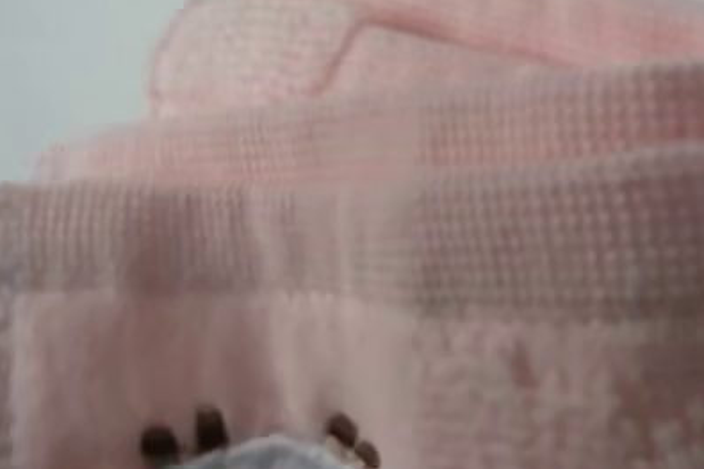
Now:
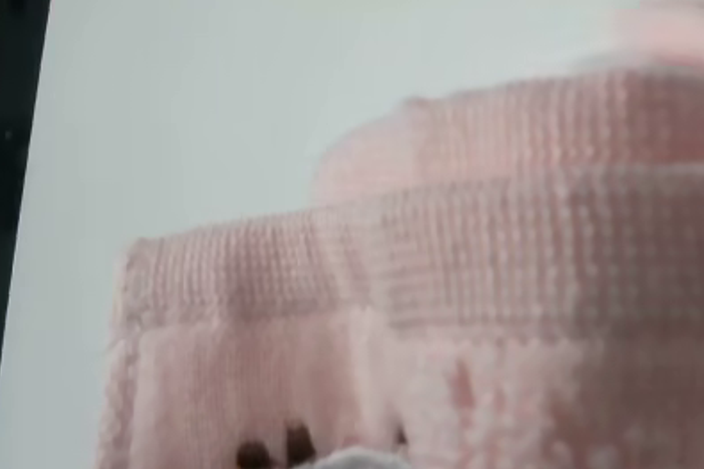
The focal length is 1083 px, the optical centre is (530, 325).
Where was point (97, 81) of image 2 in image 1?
out of view
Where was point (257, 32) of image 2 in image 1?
out of view
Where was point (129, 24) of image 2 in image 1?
out of view
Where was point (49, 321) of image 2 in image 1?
out of view
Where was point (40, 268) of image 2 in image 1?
out of view
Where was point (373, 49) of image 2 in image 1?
out of view
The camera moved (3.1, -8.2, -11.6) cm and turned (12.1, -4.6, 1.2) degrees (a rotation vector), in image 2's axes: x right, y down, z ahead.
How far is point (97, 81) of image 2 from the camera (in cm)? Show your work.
Match in image 1: out of view, so can't triangulate
Depth by eye ≈ 40.0 cm
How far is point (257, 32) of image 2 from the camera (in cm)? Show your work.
Match in image 1: out of view, so can't triangulate
Depth by eye ≈ 31.8 cm
